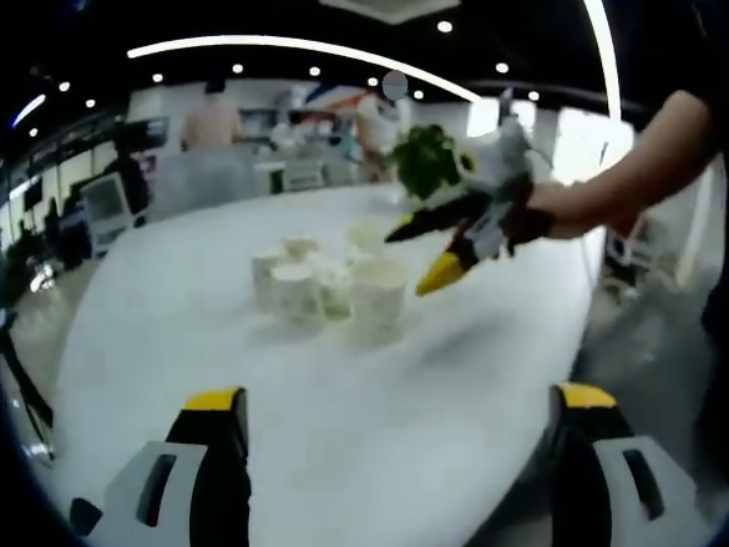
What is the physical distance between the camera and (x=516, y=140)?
200 mm

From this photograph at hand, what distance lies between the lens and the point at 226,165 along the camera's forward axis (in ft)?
3.222

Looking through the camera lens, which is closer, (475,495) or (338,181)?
(475,495)

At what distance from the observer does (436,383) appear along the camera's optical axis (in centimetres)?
25.8

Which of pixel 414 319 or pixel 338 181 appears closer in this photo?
pixel 414 319

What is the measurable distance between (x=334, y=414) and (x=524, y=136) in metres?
0.323

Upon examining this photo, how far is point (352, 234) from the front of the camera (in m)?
0.441

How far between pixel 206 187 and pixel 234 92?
431.6 centimetres

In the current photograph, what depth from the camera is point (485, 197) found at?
0.266 meters

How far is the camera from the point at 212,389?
0.233 metres

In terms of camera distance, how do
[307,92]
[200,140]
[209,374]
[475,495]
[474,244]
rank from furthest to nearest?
[307,92] → [200,140] → [209,374] → [474,244] → [475,495]

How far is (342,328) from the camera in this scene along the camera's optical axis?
1.116ft

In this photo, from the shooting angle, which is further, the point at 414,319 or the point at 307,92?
the point at 307,92

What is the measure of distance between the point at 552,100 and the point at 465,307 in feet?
18.012

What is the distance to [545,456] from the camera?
158 mm

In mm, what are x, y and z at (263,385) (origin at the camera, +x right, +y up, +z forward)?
(-109, -117, 248)

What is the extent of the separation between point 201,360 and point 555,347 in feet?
1.539

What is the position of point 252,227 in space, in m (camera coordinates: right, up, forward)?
(-0.329, 0.133, 0.720)

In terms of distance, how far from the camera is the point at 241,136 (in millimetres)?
2092

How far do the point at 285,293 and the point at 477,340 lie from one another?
246 millimetres

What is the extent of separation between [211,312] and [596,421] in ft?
1.423

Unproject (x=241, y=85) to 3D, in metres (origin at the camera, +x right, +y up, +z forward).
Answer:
(-2.387, 3.444, 3.608)

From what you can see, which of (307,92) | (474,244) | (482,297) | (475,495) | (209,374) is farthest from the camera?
(307,92)
